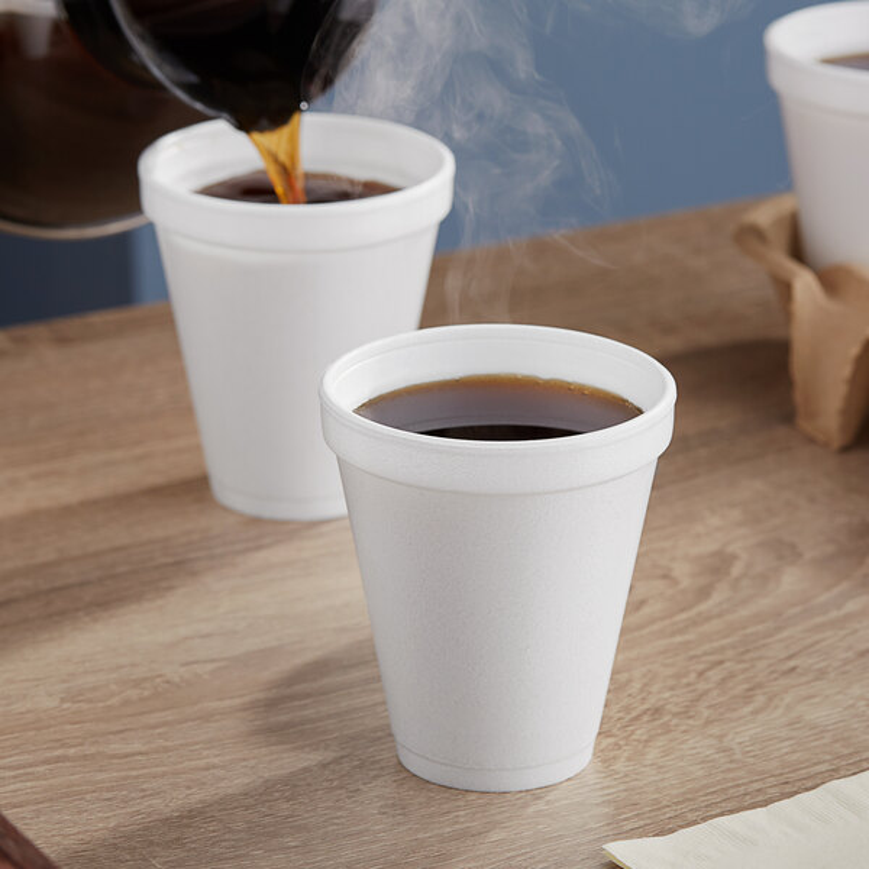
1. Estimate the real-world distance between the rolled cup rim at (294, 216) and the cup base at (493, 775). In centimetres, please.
roughly 18.7cm
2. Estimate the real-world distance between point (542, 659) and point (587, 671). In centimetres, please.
roughly 1.5cm
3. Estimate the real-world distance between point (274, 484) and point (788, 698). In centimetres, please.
roughly 18.8cm
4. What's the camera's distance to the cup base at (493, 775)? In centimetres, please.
roughly 53.7cm
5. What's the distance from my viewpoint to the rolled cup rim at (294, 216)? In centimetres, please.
roughly 64.1cm
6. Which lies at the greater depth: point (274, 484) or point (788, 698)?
point (274, 484)
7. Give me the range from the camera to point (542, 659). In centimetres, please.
roughly 52.4cm
